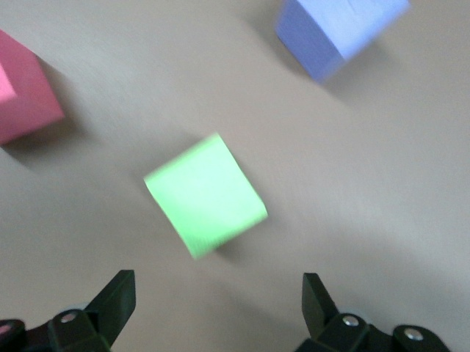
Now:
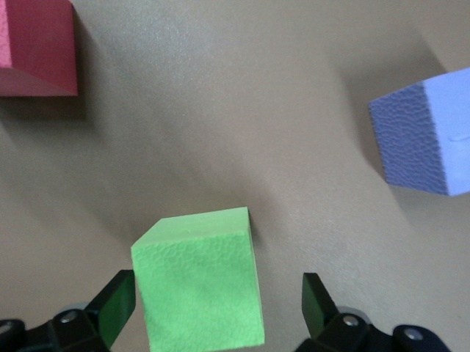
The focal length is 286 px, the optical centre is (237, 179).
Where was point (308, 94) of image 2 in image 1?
[230, 43]
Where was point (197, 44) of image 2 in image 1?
[134, 43]
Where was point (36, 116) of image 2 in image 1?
[40, 143]
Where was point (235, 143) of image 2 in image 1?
[193, 100]
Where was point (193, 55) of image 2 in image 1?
[135, 51]
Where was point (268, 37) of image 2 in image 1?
[183, 16]
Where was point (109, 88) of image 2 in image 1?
[85, 100]
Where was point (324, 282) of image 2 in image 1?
[307, 175]
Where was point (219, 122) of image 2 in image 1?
[174, 91]
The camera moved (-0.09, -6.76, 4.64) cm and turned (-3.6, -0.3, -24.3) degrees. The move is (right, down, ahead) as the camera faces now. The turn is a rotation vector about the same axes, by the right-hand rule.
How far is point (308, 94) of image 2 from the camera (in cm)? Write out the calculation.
Same point in image 1: (230, 43)
Lens distortion: small
Without the rotation = (230, 43) rotated by (3.6, 0.3, 24.3) degrees = (294, 31)
Parallax in y = 31 - 94 = -63 px
Pixels from centre = 31 - 179 = -148 px
Depth = (focal length · move down - pixels from centre · move ahead) / parallax = (286 · (-6.76) - (-148) · 4.64) / (-63) = (-1933.36 - (-686.72)) / (-63) = -1246.64 / (-63) = 19.8 cm
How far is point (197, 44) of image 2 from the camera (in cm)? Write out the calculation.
Same point in image 1: (134, 43)
Lens distortion: small
Without the rotation = (134, 43) rotated by (3.6, 0.3, 24.3) degrees = (203, -11)
Parallax in y = -11 - 44 = -55 px
Pixels from centre = -11 - 179 = -190 px
Depth = (focal length · move down - pixels from centre · move ahead) / parallax = (286 · (-6.76) - (-190) · 4.64) / (-55) = (-1933.36 - (-881.6)) / (-55) = -1051.76 / (-55) = 19.1 cm
